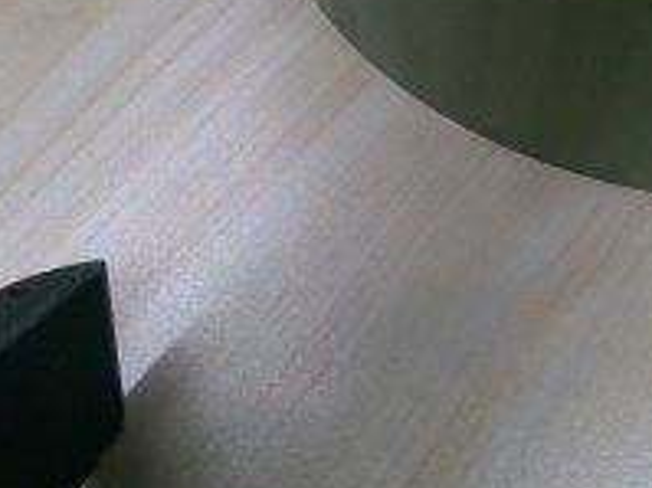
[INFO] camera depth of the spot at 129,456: 9.9 cm
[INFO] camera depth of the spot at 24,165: 12.2 cm
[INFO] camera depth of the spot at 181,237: 11.3 cm
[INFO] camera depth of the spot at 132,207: 11.7 cm
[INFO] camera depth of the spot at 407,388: 10.0 cm
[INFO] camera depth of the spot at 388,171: 11.6 cm
